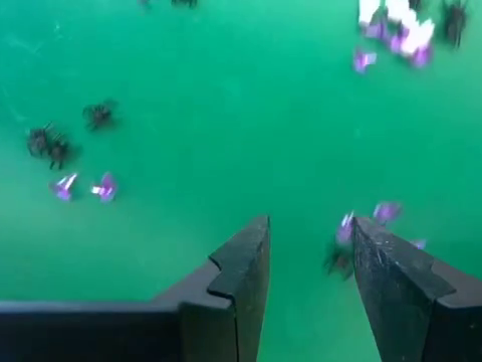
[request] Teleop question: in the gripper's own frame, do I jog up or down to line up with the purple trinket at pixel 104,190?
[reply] Move down.
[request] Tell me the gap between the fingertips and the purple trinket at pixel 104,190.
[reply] About 23.9 centimetres straight-line.
